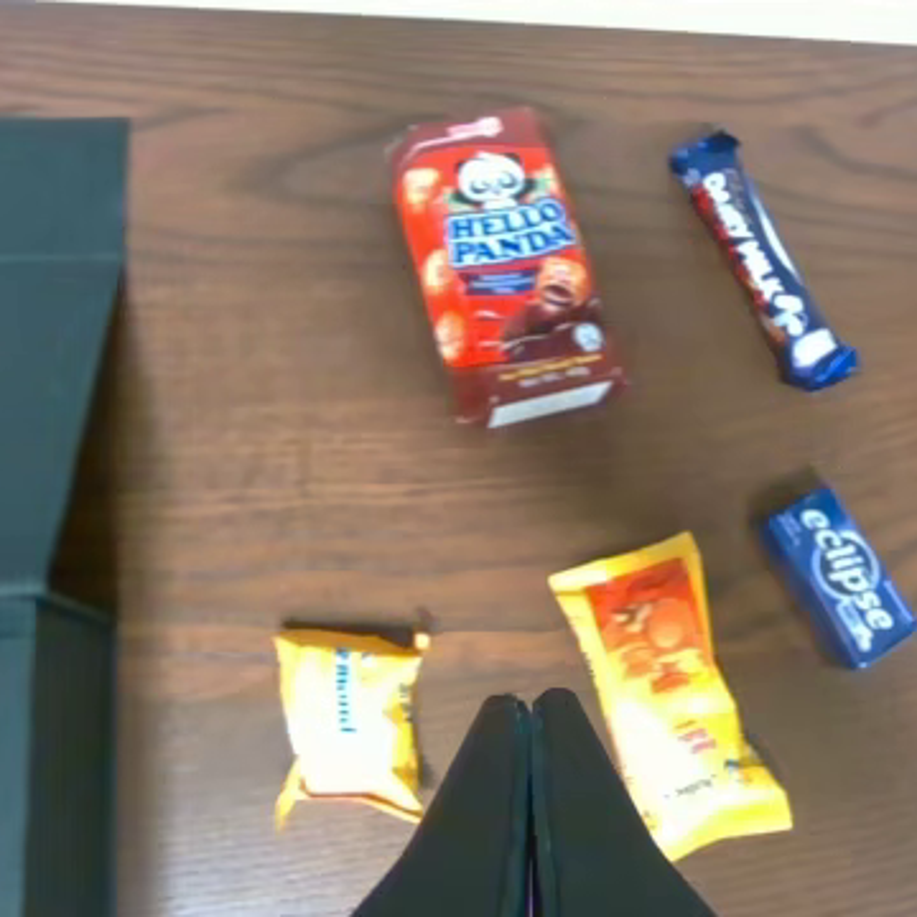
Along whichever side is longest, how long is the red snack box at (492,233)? Estimated 14.2 centimeters.
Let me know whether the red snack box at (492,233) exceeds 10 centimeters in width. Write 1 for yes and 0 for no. 0
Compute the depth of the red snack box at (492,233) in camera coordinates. It's roughly 36.9 centimeters from the lens.
